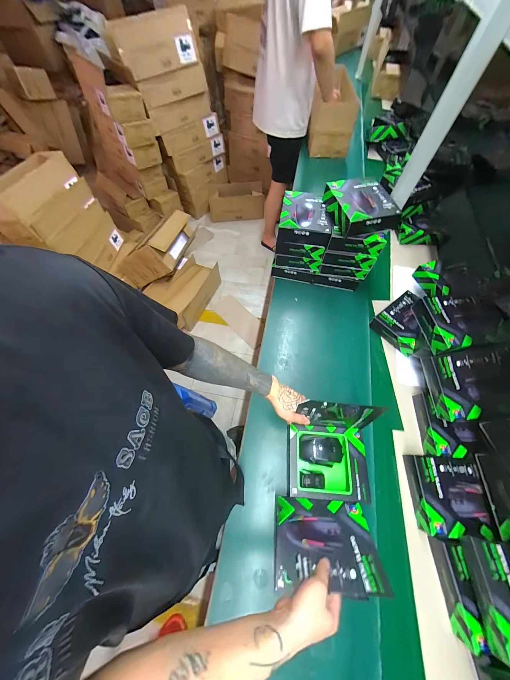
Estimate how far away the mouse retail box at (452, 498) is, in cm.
54.0
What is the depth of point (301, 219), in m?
0.708
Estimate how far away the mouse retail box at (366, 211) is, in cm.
68.0
